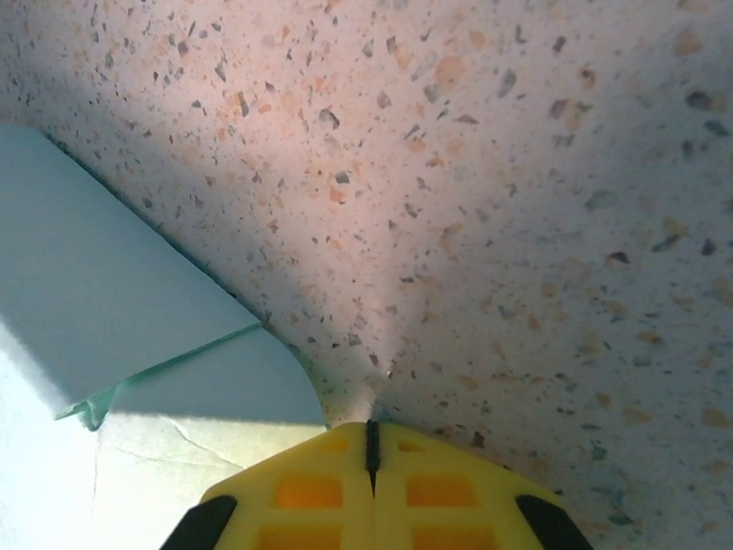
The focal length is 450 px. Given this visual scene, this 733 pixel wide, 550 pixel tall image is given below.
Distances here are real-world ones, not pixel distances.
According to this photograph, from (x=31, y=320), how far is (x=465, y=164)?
0.255 ft

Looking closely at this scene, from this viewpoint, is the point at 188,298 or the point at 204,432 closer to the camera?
the point at 204,432

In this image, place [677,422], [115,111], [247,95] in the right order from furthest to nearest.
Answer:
[115,111]
[247,95]
[677,422]

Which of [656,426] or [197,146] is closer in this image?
[656,426]

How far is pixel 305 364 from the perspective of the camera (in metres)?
0.100

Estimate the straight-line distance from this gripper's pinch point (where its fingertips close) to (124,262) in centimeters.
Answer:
6.7

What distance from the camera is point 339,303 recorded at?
0.294 feet

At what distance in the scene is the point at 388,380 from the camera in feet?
0.289

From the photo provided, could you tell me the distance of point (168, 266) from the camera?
0.104m

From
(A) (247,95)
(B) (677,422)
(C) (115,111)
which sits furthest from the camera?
(C) (115,111)

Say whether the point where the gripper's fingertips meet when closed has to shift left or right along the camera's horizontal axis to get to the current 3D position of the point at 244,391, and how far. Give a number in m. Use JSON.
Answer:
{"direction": "left", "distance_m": 0.024}

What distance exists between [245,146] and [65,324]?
47mm

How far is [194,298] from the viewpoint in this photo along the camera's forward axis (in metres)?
0.097

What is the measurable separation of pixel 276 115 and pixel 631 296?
68mm

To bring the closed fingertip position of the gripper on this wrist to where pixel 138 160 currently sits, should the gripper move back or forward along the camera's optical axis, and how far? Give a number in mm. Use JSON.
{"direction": "forward", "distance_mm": 21}

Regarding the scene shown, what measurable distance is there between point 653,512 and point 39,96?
0.589 feet

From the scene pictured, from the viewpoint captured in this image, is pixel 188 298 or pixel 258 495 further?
pixel 188 298

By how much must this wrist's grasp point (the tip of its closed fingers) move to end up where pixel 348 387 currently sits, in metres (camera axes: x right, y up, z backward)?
(-0.005, 0.012, -0.002)

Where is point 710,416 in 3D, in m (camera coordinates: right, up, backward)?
(0.046, -0.018, -0.060)

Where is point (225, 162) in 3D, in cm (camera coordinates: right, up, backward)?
(-3.1, 2.5, -9.7)

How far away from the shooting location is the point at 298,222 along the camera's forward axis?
0.296ft

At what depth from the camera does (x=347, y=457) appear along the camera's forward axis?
74 mm

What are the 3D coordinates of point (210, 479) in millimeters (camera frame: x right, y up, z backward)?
(-28, -35, -78)

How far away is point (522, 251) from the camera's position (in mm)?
67

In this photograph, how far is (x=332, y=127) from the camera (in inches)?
3.14

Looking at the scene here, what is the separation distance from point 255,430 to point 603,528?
0.196 feet

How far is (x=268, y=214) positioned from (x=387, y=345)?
0.121 feet
